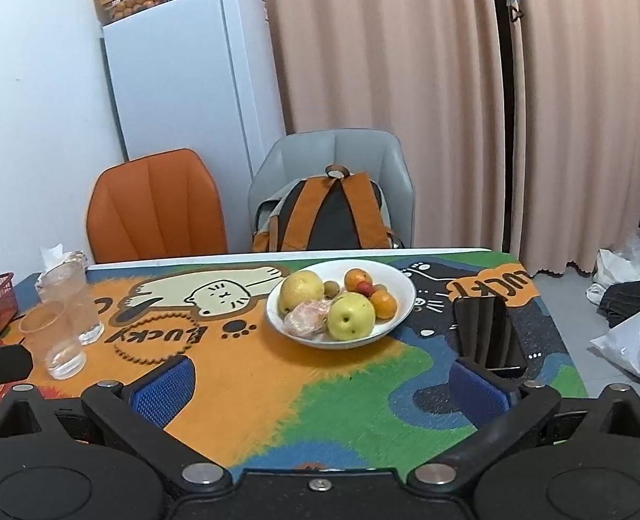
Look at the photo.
### I'm wondering how far pixel (112, 209) is from pixel (158, 34). Measure in cm. Digits only.
63.4

### What is the depth value of pixel (18, 172)? Measure in cm. Digits only.
87.2

### How far is pixel (2, 324) from me, looking through this camera? Measure in cm. Digits only.
63.8

### camera to pixel (96, 69) distance pls
Measure in cm. Digits only.
117.3

### Report the depth value at pixel (459, 283). Measure in cm. Digits only.
60.8

